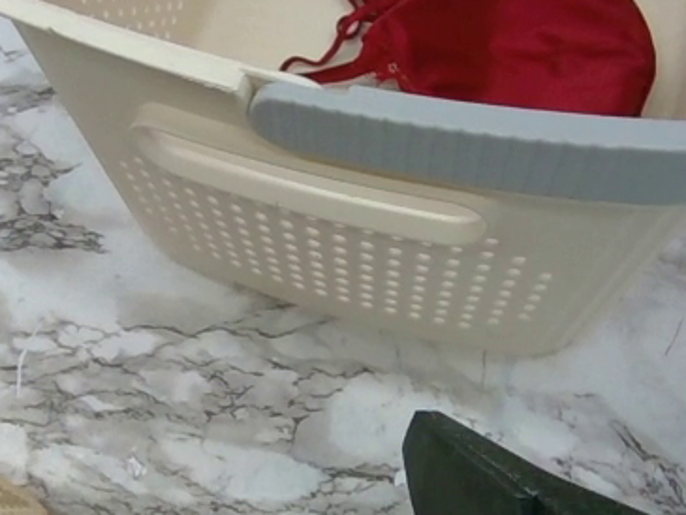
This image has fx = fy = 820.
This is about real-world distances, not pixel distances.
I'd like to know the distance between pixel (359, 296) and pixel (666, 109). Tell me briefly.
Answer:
Pixel (359, 296) and pixel (666, 109) are 185 mm apart.
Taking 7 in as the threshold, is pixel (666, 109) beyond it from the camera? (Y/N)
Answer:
Y
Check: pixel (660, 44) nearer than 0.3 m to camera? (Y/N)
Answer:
N
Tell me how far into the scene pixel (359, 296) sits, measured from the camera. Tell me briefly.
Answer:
In camera coordinates, pixel (359, 296) has a depth of 352 mm.
